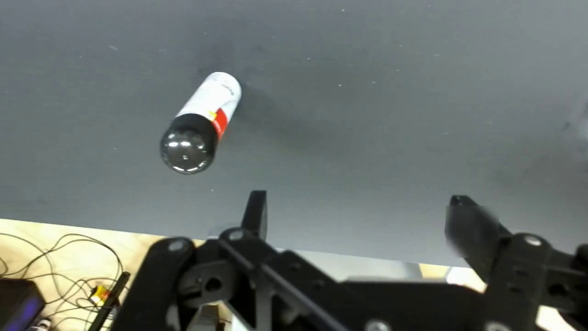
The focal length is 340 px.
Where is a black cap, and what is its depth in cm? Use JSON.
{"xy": [189, 141], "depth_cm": 31.8}
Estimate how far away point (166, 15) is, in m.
0.428
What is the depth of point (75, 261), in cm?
202.3
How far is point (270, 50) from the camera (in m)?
0.446
